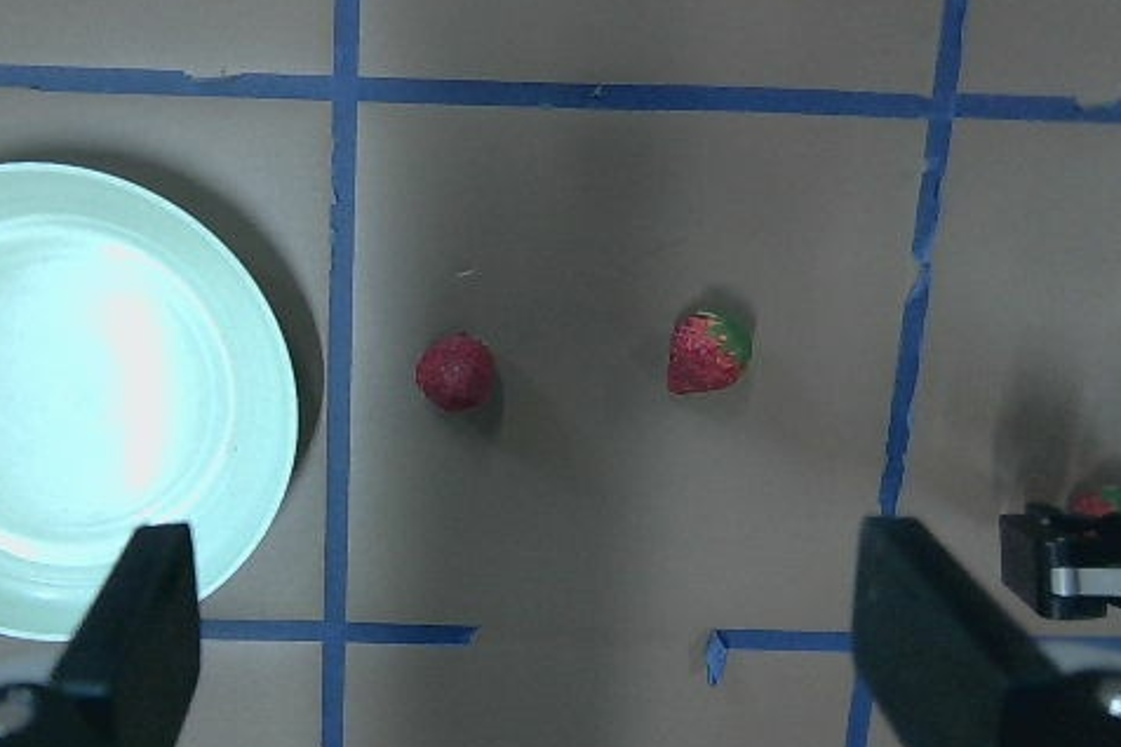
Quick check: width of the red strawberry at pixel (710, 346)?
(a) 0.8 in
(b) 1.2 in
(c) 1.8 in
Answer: (b) 1.2 in
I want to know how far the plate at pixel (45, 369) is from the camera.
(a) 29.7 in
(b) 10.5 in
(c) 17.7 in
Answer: (c) 17.7 in
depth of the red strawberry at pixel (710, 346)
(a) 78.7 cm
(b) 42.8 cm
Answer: (b) 42.8 cm
